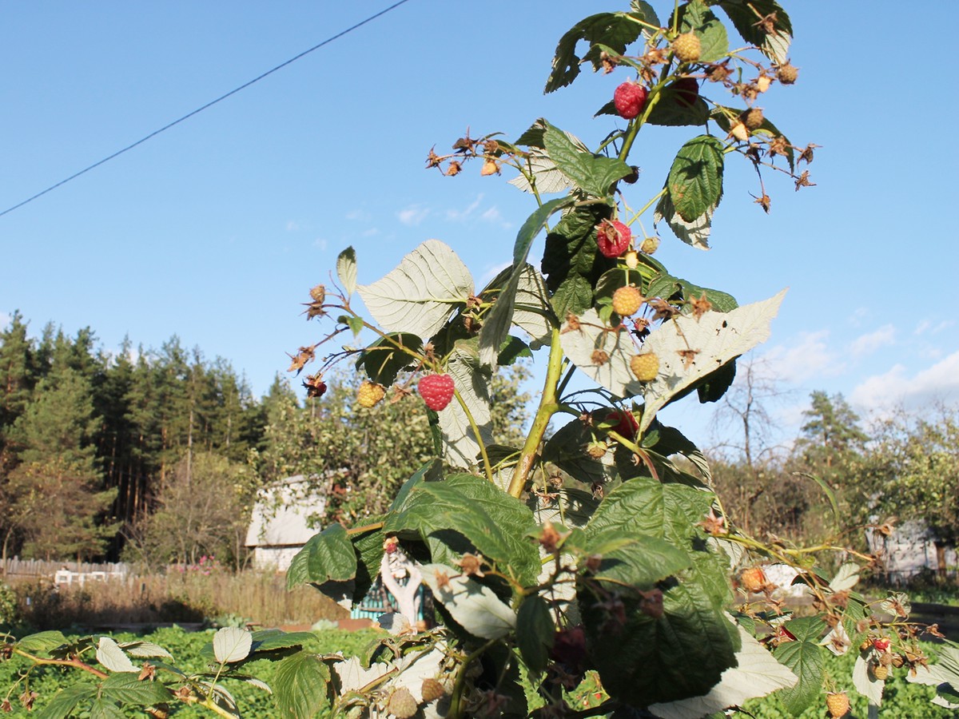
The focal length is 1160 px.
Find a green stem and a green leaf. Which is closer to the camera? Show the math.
Green stem: pixel (540, 417), depth ≈ 67.0 cm
Green leaf: pixel (510, 288), depth ≈ 60.5 cm
Depths: 60.5 < 67.0
Closer to the camera: green leaf
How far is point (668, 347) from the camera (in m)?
0.618
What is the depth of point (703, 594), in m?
0.558
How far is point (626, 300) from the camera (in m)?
0.600
